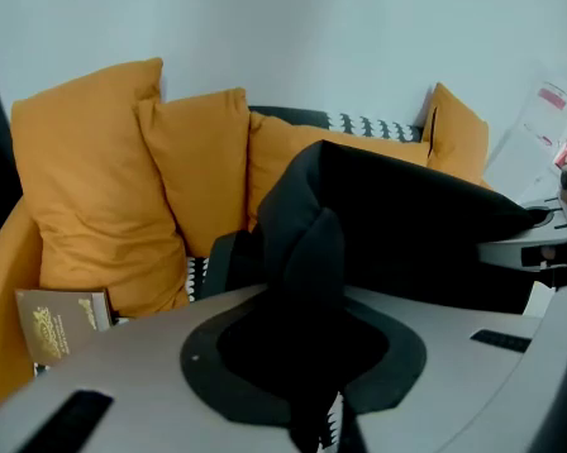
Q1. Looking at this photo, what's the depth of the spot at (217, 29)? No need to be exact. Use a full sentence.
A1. The picture puts the spot at (217, 29) at a depth of 236 mm.

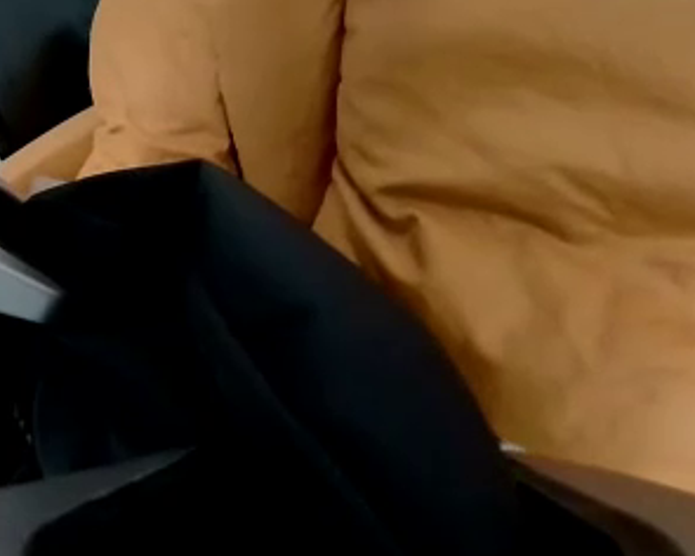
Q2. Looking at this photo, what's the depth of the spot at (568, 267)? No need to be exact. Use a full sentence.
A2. The picture puts the spot at (568, 267) at a depth of 189 mm.

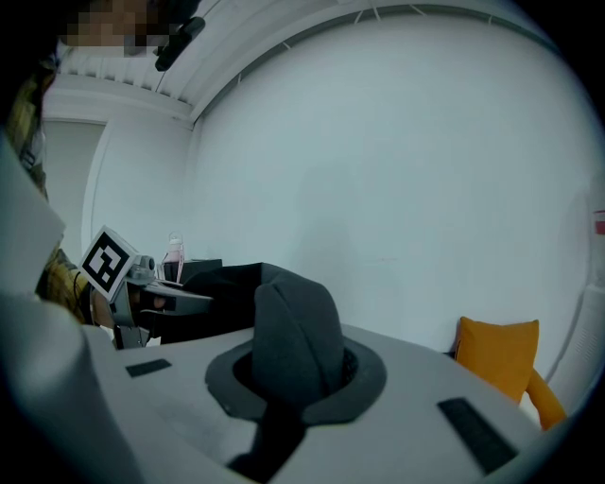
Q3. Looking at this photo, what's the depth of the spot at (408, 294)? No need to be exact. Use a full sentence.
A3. The picture puts the spot at (408, 294) at a depth of 407 mm.

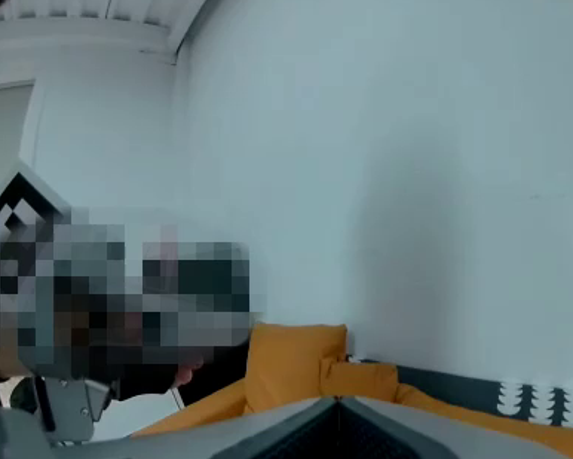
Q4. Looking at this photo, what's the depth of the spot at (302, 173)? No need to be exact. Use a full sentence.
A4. The picture puts the spot at (302, 173) at a depth of 669 mm.

